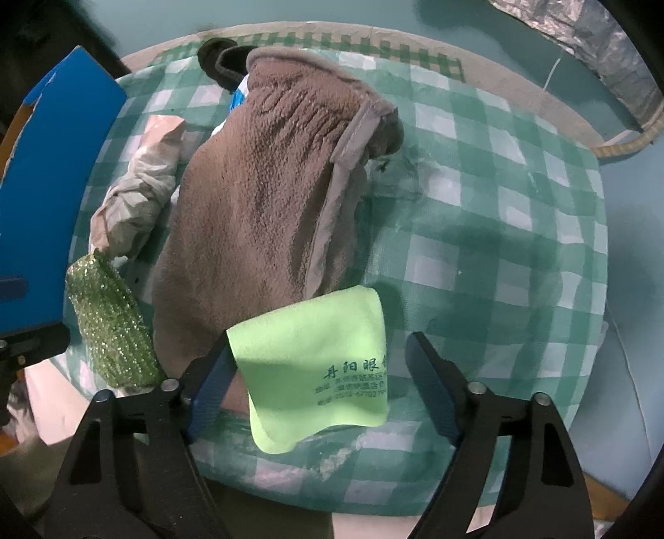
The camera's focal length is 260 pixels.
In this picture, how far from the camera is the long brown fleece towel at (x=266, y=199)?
Approximately 10.2cm.
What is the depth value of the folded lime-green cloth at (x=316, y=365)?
Approximately 11.1cm.
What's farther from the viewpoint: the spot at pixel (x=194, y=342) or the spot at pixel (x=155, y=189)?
The spot at pixel (x=155, y=189).
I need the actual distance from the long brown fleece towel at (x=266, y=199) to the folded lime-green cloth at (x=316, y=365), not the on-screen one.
Approximately 7.6cm.
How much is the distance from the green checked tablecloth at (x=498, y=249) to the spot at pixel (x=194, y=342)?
Approximately 20.5cm.
